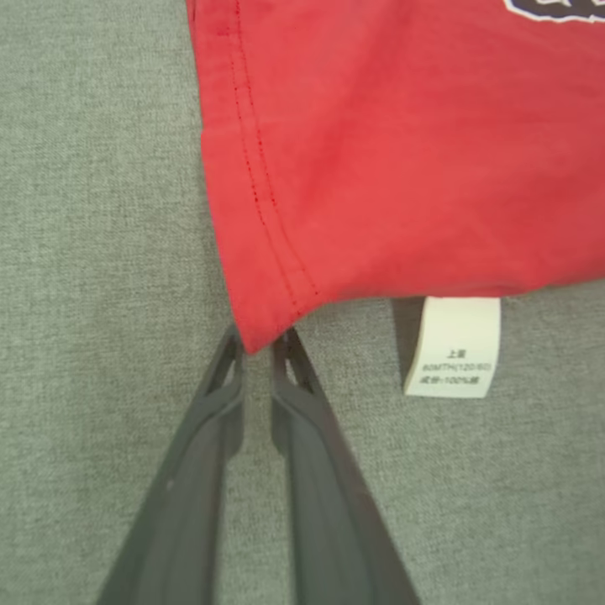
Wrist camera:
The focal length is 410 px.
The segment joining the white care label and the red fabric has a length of 67 mm.
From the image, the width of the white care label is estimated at 23 mm.
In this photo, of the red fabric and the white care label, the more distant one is the red fabric.
